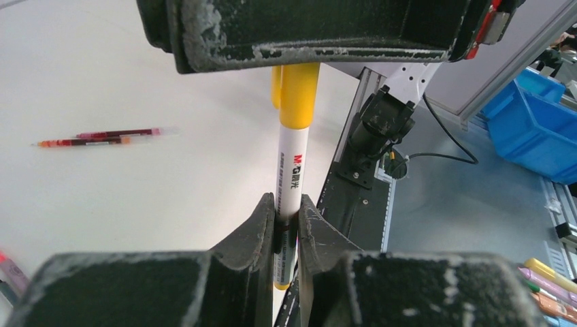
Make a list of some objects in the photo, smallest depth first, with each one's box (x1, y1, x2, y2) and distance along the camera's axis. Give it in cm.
yellow marker: [271, 63, 320, 290]; 9.2 cm
red pen: [32, 136, 150, 148]; 46.2 cm
red pen: [76, 127, 178, 139]; 49.0 cm
purple marker: [518, 268, 577, 307]; 50.3 cm
yellow marker: [524, 258, 577, 294]; 51.9 cm
blue plastic bin: [487, 80, 577, 184]; 65.6 cm
blue plastic bin: [516, 68, 566, 103]; 85.1 cm

